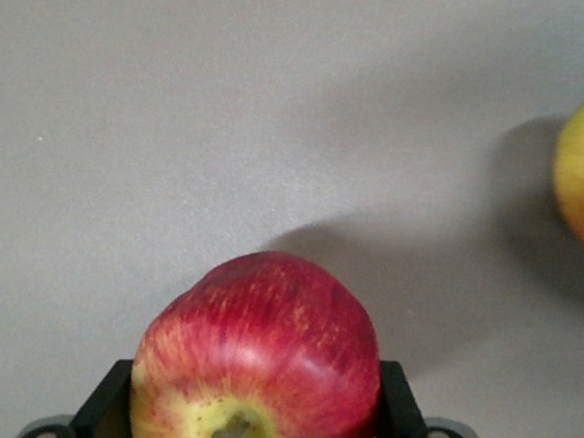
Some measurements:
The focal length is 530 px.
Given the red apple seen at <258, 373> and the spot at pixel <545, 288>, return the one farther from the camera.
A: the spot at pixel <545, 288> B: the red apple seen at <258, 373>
A: the spot at pixel <545, 288>
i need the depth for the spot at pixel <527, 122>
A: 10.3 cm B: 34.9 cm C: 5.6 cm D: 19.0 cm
D: 19.0 cm
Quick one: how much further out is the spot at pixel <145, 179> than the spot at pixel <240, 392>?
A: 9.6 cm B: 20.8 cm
A: 9.6 cm
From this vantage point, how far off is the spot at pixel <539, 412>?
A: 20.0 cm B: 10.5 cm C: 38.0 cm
A: 20.0 cm
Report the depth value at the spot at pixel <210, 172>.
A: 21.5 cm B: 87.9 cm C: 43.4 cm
A: 21.5 cm
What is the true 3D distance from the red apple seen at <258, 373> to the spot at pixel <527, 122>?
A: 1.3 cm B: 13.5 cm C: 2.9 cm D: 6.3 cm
B: 13.5 cm
